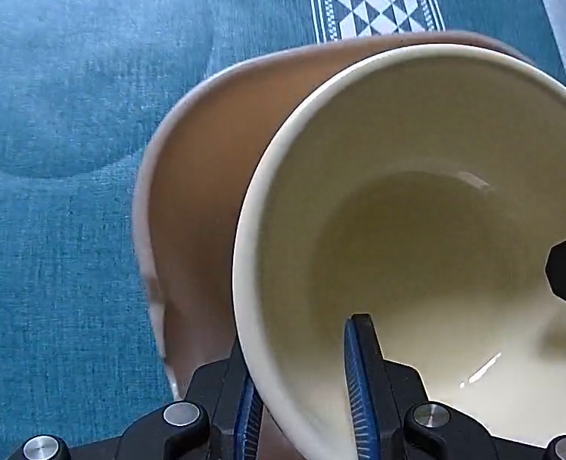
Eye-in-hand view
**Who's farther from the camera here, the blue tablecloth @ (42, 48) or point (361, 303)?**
The blue tablecloth @ (42, 48).

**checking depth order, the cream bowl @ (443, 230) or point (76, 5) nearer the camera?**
The cream bowl @ (443, 230).

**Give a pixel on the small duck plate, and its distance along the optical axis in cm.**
Small duck plate not found.

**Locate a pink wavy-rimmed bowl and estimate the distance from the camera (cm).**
(194, 200), 11.7 cm

